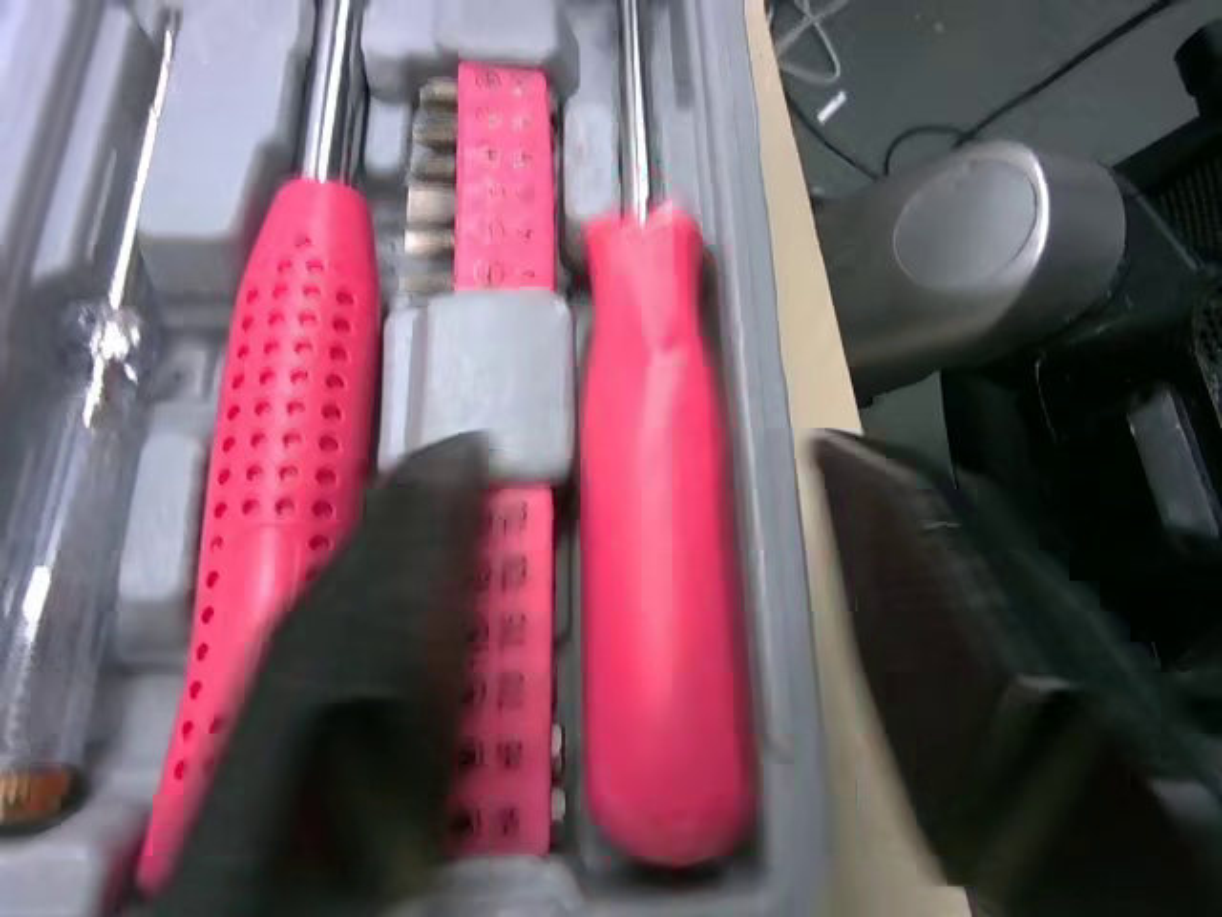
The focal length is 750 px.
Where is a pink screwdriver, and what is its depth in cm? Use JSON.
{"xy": [661, 631], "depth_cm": 8.7}
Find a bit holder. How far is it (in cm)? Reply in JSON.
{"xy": [503, 232], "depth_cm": 11.9}
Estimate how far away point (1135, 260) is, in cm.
28.4
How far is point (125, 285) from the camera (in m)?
0.113
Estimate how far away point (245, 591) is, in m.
0.093
